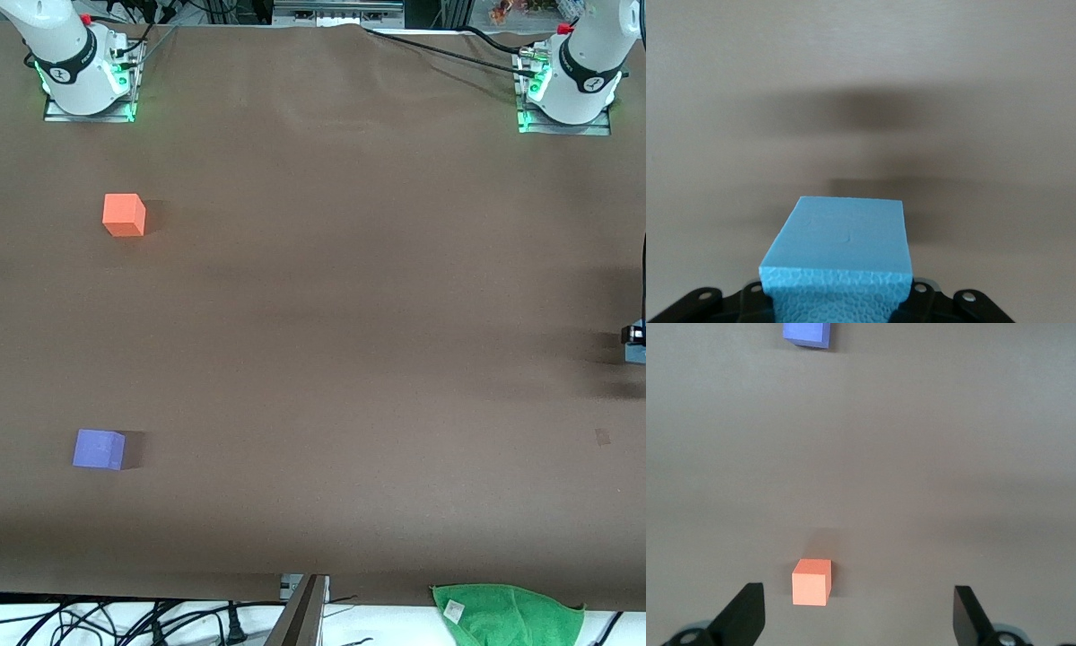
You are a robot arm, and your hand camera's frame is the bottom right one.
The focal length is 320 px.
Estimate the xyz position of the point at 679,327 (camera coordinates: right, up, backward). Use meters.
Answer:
(-0.307, 0.265, -0.554)

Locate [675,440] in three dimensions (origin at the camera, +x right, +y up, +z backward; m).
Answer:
(-0.336, 0.079, -0.604)

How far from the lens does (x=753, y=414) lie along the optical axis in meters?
0.581

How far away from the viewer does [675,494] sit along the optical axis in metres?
0.630

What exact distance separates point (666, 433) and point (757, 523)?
0.229m

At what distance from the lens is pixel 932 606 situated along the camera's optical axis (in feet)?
2.132

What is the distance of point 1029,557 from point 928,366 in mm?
411

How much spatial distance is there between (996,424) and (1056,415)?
107 mm

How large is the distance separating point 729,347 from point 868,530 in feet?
1.327

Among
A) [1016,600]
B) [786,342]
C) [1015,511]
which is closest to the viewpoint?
[786,342]

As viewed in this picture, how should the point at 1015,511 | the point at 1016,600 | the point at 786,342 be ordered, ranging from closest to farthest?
the point at 786,342 < the point at 1015,511 < the point at 1016,600

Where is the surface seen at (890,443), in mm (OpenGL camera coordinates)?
(52, 73, -576)

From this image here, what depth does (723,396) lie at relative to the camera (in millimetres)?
578

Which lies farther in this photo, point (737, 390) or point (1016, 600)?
point (1016, 600)

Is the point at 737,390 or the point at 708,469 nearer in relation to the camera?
the point at 737,390

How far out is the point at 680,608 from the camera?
0.690m

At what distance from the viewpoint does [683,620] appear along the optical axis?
0.697 meters

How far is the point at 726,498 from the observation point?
2.049 ft

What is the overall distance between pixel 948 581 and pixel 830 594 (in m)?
0.238

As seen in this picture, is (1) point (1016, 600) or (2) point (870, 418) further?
(1) point (1016, 600)

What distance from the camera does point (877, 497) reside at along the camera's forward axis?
60.2cm

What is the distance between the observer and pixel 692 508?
63.4 centimetres

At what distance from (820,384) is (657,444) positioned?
32.1cm
